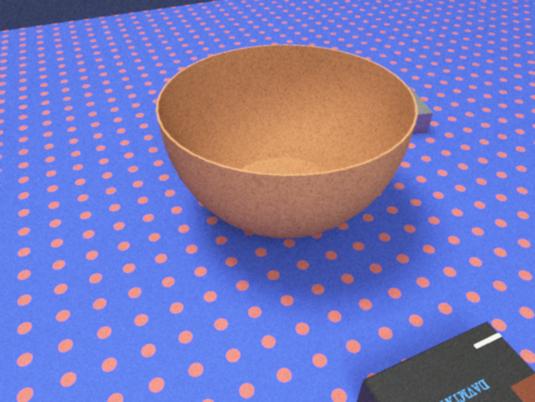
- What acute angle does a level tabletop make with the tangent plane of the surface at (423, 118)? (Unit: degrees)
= 89
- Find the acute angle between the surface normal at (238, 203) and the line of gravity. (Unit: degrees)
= 80
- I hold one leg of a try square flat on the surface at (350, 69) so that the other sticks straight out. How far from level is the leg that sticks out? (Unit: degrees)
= 3
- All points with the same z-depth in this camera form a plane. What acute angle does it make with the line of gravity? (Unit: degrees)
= 42
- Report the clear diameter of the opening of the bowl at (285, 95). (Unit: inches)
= 5.3
